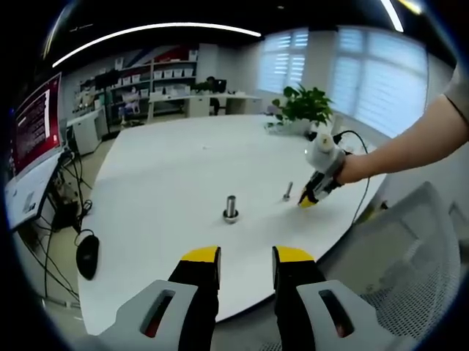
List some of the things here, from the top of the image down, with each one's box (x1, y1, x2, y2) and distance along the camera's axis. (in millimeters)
white storage bin: [188, 50, 198, 61]; 3566 mm
white storage bin: [153, 70, 163, 80]; 3396 mm
green potted plant: [266, 85, 333, 135]; 846 mm
white desk: [147, 93, 262, 121]; 2579 mm
white desk: [78, 116, 366, 334]; 397 mm
silver metal bolt: [223, 195, 239, 224]; 337 mm

